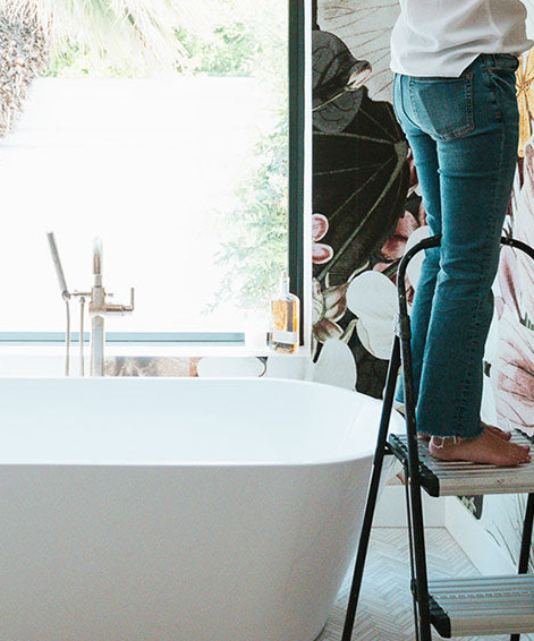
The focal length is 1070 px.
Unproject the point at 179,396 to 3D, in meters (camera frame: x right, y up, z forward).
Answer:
(-0.27, -0.23, 3.27)

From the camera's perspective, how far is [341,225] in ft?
11.5

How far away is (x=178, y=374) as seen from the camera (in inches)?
138

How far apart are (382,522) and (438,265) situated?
1.57m

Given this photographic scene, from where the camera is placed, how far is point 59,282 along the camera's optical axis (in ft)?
11.5

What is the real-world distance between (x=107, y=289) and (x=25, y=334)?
33 cm

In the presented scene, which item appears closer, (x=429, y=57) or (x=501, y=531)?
(x=429, y=57)

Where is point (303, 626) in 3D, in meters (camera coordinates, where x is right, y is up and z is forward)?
(0.08, -0.74, 2.71)

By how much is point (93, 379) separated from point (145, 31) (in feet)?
3.96

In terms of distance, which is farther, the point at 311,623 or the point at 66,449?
the point at 66,449

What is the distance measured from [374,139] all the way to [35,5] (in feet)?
4.01

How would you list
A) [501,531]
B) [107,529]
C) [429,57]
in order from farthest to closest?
[501,531], [107,529], [429,57]

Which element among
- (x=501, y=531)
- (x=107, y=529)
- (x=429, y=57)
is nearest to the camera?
(x=429, y=57)

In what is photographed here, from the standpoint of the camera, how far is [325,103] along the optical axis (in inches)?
136

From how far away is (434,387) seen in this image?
2.13 metres

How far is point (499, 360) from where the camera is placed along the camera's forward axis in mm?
3249

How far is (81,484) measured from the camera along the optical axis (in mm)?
2416

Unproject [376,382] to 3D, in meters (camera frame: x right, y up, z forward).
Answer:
(0.35, -0.20, 3.61)

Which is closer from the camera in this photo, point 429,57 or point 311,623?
point 429,57

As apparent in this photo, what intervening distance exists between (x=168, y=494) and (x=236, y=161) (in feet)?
4.92

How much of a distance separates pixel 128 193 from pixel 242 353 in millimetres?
671

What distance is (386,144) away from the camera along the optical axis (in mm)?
3506

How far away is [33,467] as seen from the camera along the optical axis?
94.0 inches
